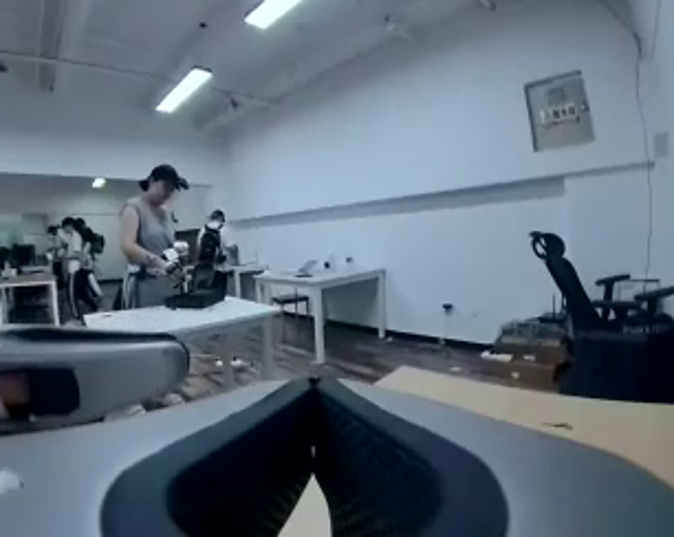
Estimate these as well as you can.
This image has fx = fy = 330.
The spot at pixel <190, 80> appears at a camera distance of 273 cm.
The range from the camera to the spot at pixel <197, 205> is 511 cm.
Looking through the camera, the spot at pixel <241, 23> is about 251 cm away.
Going straight from the spot at pixel <448, 141> to the spot at pixel <133, 256> covers 246 cm.
The spot at pixel <133, 256> has a depth from the camera of 157 cm.
The z-distance from the camera to the spot at pixel <448, 141> is 259 cm.
Of the spot at pixel <316, 119> and the spot at pixel <366, 69>, nearest the camera position is the spot at pixel <366, 69>.
